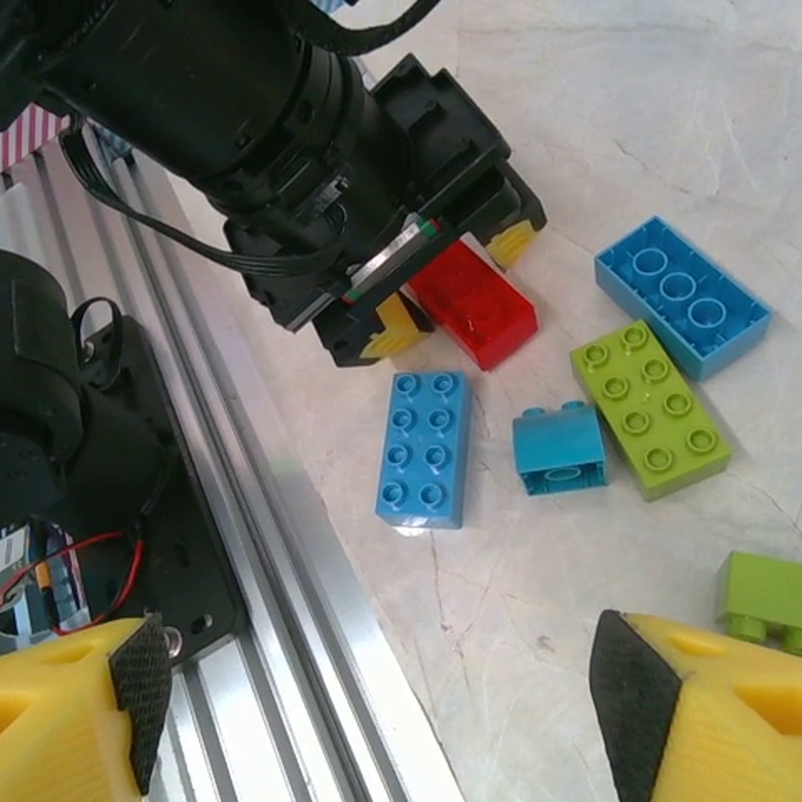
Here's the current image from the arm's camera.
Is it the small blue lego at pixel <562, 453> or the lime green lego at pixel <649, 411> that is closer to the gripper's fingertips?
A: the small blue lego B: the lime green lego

A

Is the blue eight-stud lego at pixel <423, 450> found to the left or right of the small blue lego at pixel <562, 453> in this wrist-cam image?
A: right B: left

B

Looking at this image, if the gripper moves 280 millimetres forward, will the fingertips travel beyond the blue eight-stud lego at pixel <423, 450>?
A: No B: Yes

B

